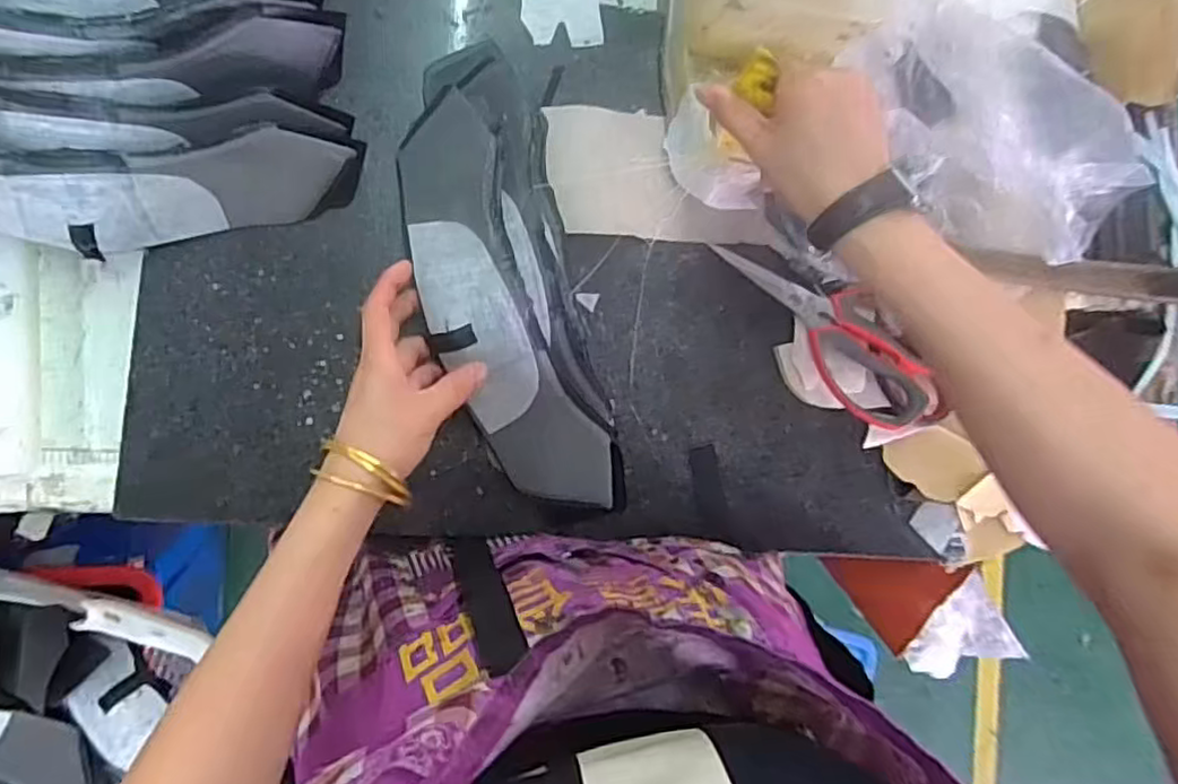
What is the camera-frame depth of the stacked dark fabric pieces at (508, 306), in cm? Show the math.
Edges: (445, 56), (553, 502)
True span across the line of sight ≈ 30.8 cm
Apparent span = √((553 − 445)² + (502 − 56)²) = 459 px
Focal length ≈ 710 px
Distance = focal length × true span ÷ apparent span = 710 × 30.8 ÷ 459 = 47.6 cm
